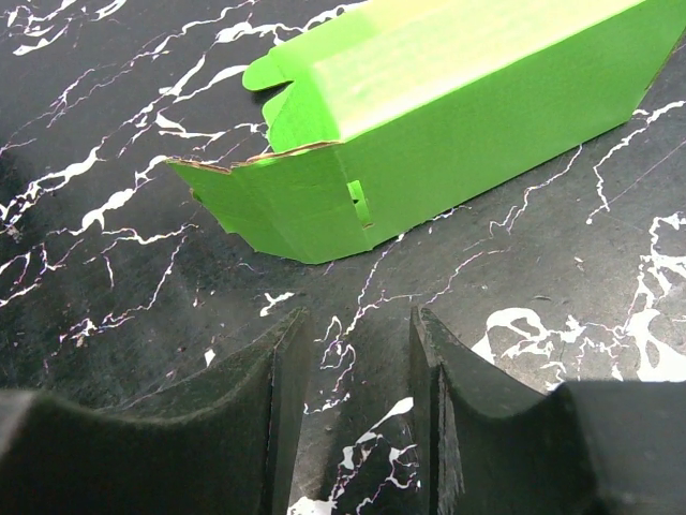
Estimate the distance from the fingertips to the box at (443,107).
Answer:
Close to 7 centimeters.
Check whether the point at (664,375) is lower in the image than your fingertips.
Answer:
Yes.
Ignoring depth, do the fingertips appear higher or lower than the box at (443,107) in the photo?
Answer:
The fingertips are lower in the photo.
